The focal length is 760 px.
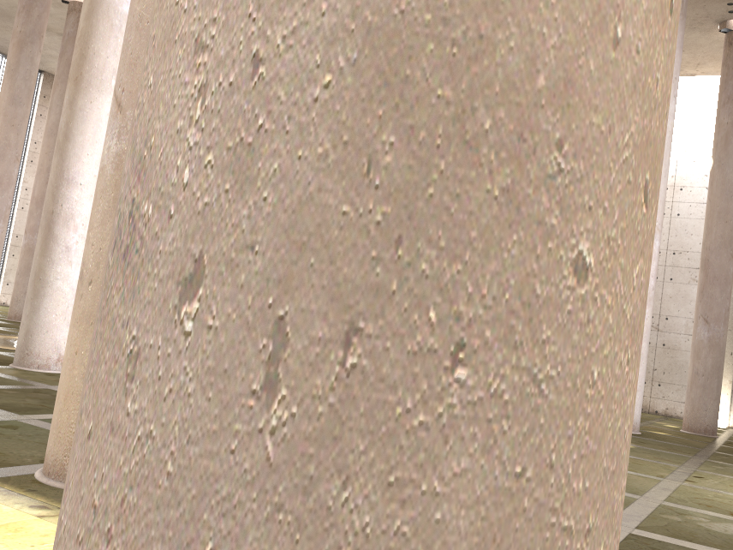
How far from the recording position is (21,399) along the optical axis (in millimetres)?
8957

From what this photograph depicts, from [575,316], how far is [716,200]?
1993 cm

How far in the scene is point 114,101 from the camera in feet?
18.8

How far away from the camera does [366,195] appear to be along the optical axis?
0.80 meters

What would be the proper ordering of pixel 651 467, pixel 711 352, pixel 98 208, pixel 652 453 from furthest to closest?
1. pixel 711 352
2. pixel 652 453
3. pixel 651 467
4. pixel 98 208

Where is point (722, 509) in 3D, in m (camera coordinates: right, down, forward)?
(3.93, 2.59, 8.32)

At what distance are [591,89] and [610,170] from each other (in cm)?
10

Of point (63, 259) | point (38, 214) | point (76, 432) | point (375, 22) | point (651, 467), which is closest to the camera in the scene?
point (375, 22)

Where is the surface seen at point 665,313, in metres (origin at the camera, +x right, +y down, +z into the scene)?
(9.55, 1.24, 23.96)

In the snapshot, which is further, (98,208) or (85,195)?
(85,195)

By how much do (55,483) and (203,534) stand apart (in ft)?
16.9

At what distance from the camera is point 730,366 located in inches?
908

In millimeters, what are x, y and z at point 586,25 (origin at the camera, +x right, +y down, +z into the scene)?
(253, -287, 859)

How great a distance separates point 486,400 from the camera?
2.64 ft

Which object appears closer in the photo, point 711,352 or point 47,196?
point 47,196

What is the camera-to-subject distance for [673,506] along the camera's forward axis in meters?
8.06

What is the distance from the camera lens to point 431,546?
0.78 meters

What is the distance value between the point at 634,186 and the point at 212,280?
52 cm

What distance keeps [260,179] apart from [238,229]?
0.06 meters

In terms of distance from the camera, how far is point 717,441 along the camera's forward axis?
17121mm

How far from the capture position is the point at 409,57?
807 mm

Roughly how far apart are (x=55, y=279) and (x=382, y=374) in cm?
1220

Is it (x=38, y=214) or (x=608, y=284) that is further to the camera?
(x=38, y=214)
